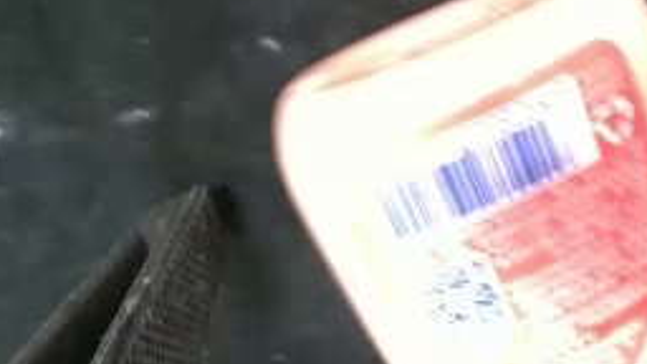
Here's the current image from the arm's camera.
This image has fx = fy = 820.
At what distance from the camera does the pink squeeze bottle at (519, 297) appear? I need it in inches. 4.4 inches.
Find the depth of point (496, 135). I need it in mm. 104 millimeters.
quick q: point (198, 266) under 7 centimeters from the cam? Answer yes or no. No.
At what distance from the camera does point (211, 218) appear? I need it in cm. 12.6 centimeters.
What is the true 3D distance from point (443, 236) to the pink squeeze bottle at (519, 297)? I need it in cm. 1.5 centimeters.
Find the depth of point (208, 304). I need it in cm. 12.0 centimeters.
